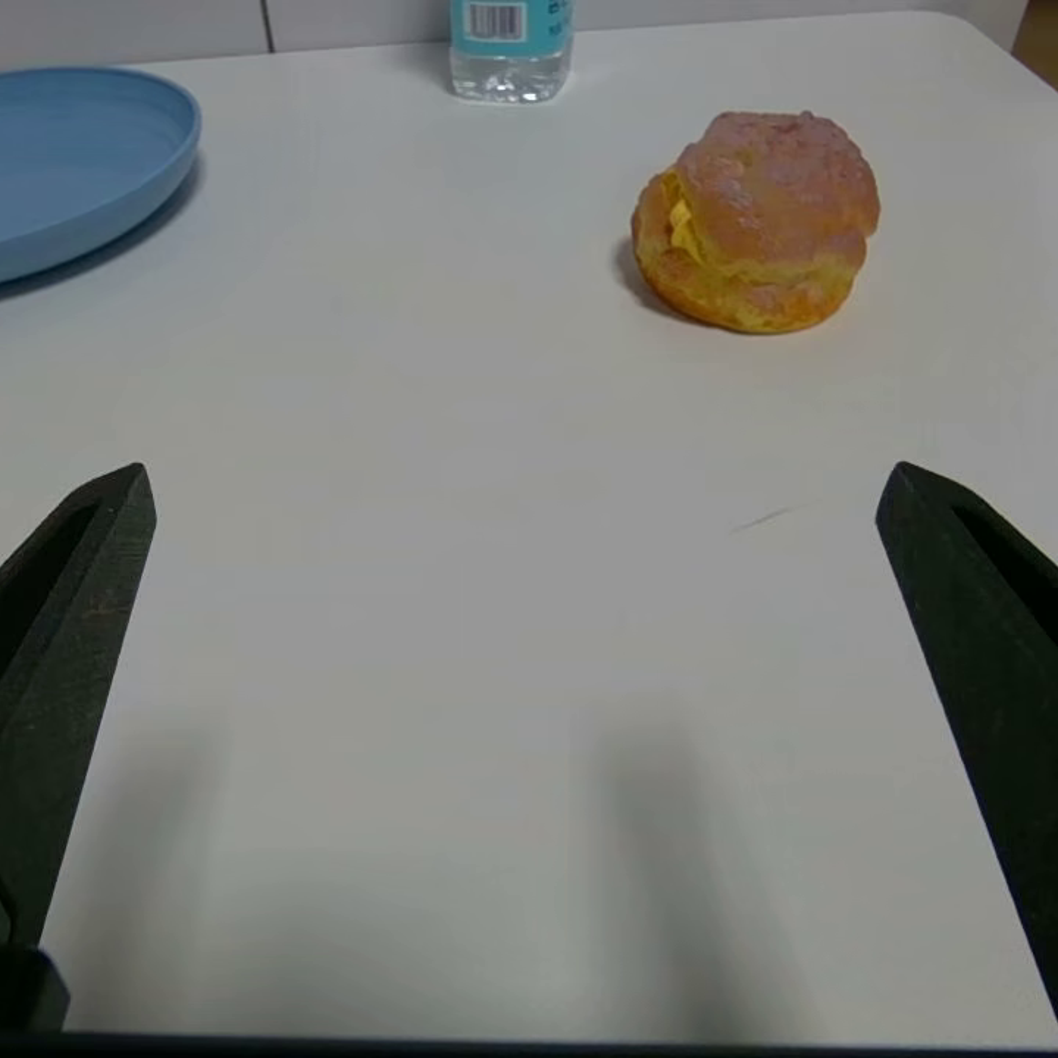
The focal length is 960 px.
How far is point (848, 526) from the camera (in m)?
0.257
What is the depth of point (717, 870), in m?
0.191
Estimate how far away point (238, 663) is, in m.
0.237
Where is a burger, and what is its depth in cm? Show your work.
Position in the image: (760, 221)
Endpoints: (632, 223), (877, 223)
Size in the image = 877 - 632 = 245 px
Physical size ≈ 7.8 cm
Distance from the camera = focal length · physical size / size in the image = 960 · 7.8 / 245 = 30.6 cm
